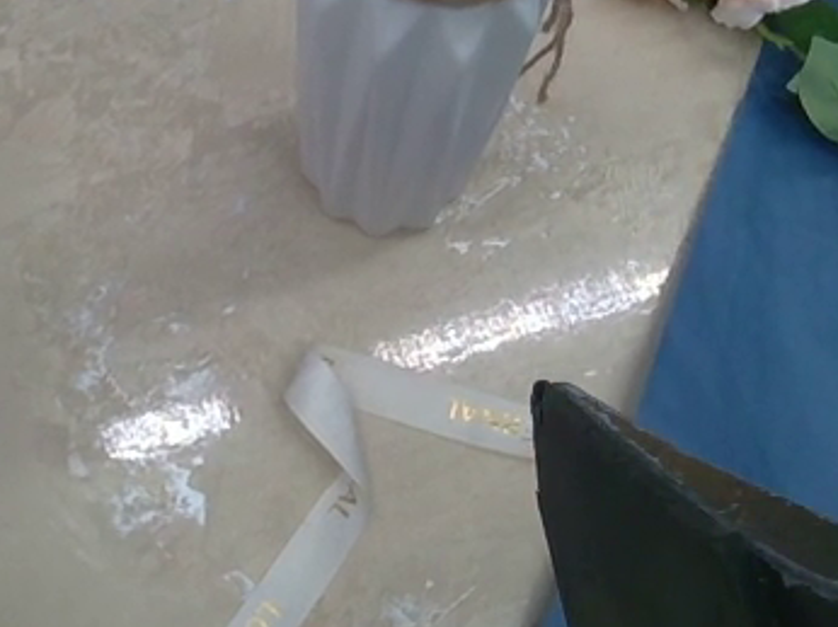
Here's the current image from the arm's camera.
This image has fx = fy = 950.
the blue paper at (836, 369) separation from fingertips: 38.9 cm
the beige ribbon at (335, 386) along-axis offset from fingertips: 15.1 cm
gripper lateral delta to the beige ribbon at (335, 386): right by 2.2 cm
